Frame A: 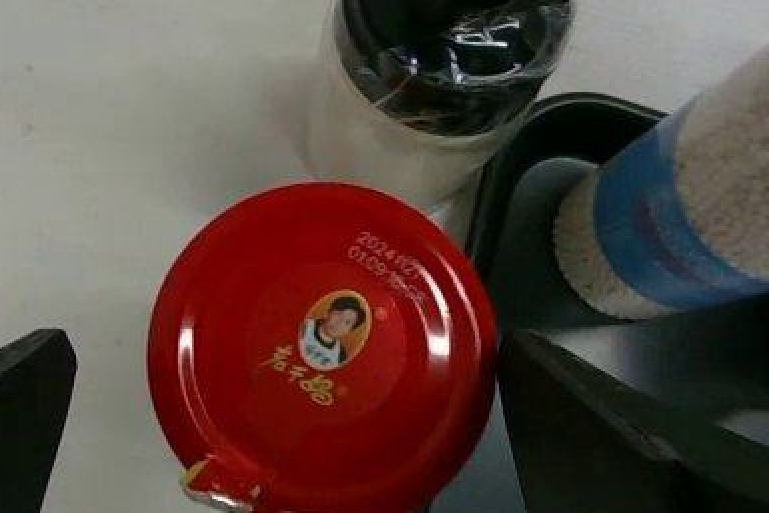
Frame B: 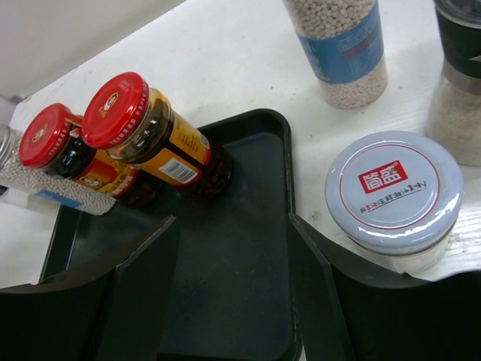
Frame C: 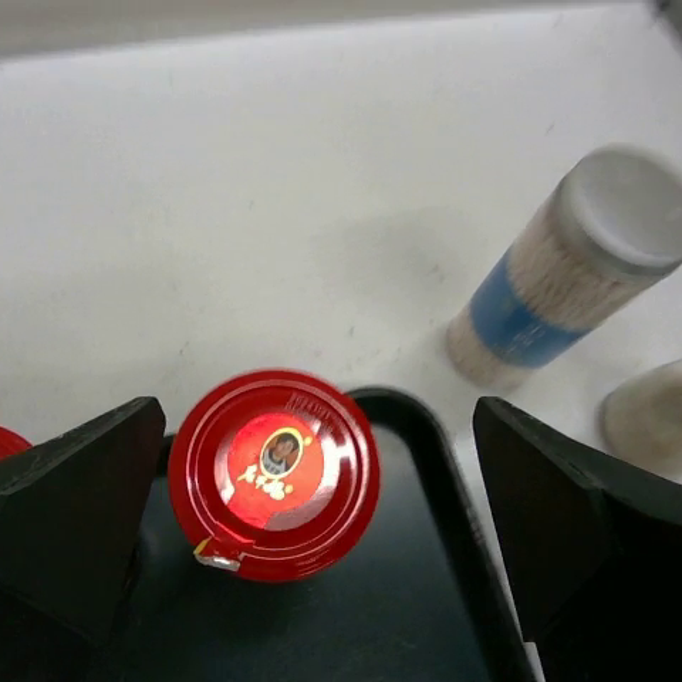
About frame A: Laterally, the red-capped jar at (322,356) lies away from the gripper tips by 0.7 cm right.
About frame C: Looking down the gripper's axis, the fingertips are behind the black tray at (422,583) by 0.8 cm.
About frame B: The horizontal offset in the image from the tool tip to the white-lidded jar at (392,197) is 7.7 cm right.
